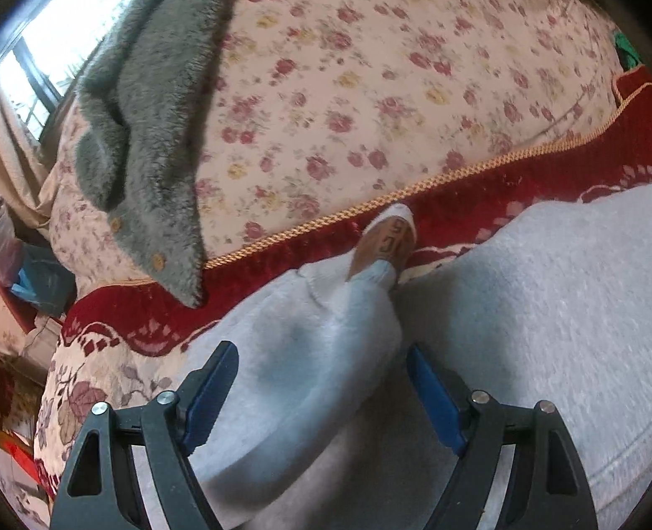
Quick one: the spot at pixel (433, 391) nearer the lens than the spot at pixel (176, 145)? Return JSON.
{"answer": true}
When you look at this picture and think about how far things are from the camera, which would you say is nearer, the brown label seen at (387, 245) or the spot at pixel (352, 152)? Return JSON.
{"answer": "brown label seen at (387, 245)"}
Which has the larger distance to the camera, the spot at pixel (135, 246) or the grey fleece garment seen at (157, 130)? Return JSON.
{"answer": "spot at pixel (135, 246)"}
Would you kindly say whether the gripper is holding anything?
No, its jaws are open and it does not appear to be holding anything.
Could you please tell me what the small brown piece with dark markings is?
A label or patch
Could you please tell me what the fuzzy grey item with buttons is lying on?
Pale fabric with a floral print
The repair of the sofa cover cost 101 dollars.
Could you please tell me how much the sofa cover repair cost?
101 dollars
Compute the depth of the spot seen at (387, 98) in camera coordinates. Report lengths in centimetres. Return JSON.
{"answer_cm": 24.0}
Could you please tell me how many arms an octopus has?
An octopus has eight arms.
